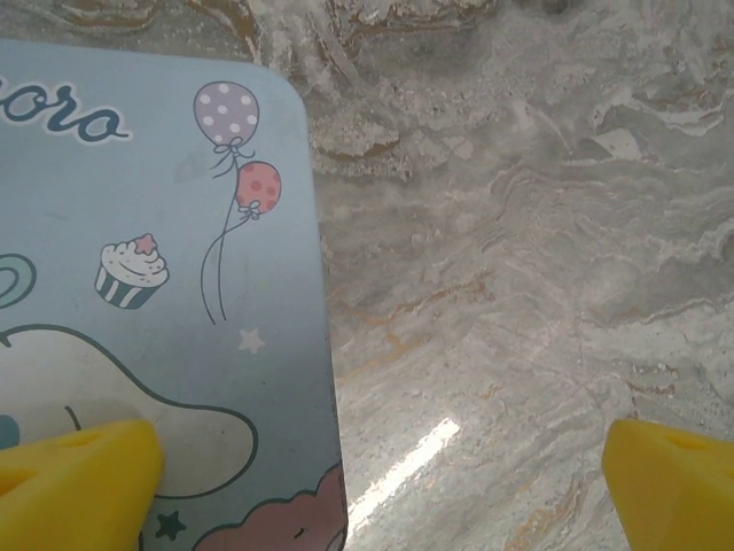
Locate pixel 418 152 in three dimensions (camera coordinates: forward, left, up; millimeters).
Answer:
(216, -26, 59)

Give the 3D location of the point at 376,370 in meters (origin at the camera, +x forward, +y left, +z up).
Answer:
(0.194, -0.005, -0.041)

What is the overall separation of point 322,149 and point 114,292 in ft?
0.413

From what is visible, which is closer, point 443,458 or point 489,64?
point 443,458

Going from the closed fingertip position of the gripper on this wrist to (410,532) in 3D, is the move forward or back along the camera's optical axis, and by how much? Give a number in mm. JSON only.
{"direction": "forward", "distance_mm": 95}

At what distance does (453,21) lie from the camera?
0.772 ft

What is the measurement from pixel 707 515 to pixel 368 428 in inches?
5.36

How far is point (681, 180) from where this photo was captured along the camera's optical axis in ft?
0.912

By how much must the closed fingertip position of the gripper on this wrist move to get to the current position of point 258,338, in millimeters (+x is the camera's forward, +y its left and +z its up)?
(9, 26, 20)

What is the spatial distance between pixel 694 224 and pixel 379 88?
0.214m

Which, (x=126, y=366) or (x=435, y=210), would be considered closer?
(x=126, y=366)

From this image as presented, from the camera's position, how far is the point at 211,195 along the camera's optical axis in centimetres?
10.6

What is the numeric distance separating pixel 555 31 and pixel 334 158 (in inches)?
6.47

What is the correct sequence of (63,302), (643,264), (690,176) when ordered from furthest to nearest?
1. (690,176)
2. (643,264)
3. (63,302)

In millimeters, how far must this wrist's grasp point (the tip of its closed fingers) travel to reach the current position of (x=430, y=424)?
113

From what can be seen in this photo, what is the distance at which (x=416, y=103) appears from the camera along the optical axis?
0.220 metres

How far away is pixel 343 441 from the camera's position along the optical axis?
18.4 centimetres

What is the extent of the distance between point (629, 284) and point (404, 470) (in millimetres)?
163

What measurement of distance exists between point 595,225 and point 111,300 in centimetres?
23.9

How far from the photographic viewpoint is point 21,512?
0.060m

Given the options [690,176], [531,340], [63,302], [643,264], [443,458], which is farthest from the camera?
[690,176]

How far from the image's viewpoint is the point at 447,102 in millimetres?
226

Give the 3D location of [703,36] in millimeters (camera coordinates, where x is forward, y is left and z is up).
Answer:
(307, -233, 164)

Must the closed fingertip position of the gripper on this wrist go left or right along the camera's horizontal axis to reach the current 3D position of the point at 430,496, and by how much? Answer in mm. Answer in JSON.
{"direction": "right", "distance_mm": 27}

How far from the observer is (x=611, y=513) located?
22.3 centimetres

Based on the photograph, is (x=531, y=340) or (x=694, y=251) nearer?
(x=531, y=340)

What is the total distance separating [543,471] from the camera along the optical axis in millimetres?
216
